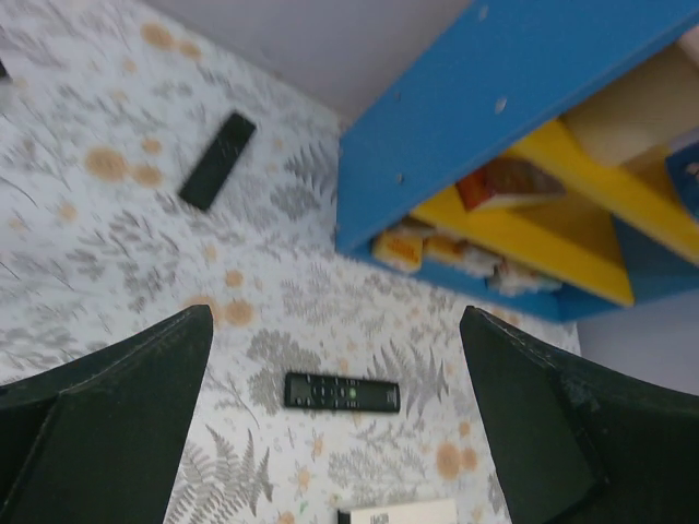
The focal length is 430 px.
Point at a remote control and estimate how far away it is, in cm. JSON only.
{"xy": [307, 392], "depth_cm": 45.9}
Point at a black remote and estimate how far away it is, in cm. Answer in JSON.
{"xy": [202, 186], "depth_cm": 47.5}
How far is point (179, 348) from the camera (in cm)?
12.2
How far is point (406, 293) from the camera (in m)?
0.61
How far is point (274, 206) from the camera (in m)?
0.54
